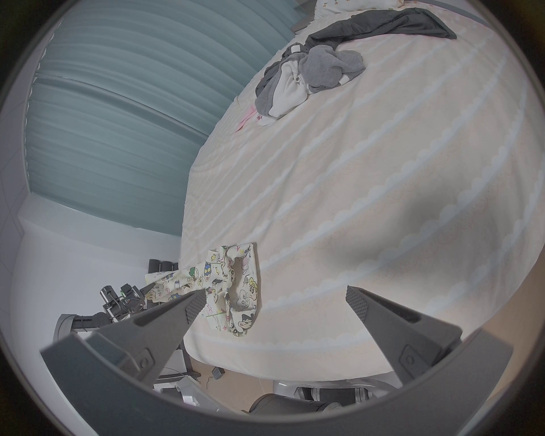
is the surface at column 352, row 250 more distant from the lens than the surface at column 157, row 103
[A] No
[B] Yes
=> [A] No
Which one's nearer, the surface at column 181, row 176 or the surface at column 336, row 343?
[A] the surface at column 181, row 176
[B] the surface at column 336, row 343
=> [B] the surface at column 336, row 343
Looking at this photo, would you say the surface at column 162, row 225 is nearer to the camera than the surface at column 327, row 201?
[A] No
[B] Yes
=> [A] No
